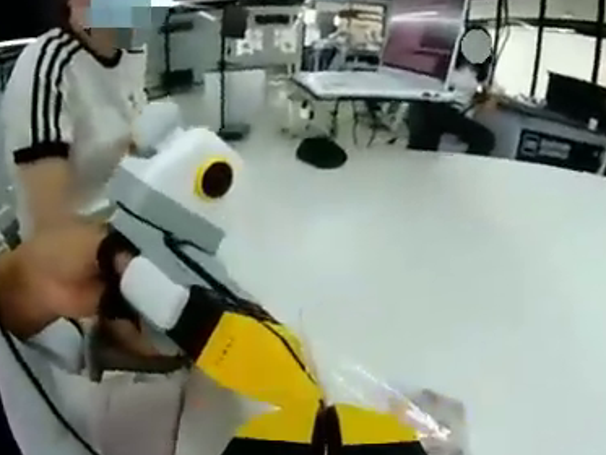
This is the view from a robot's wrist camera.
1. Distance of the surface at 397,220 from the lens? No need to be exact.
About 0.41 m.
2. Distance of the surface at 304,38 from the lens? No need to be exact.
About 5.05 m.
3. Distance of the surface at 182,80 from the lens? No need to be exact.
About 5.09 m.
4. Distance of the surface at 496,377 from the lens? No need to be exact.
About 0.20 m.
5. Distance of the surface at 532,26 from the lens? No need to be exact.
About 3.20 m.
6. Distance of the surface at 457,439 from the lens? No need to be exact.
About 0.16 m.
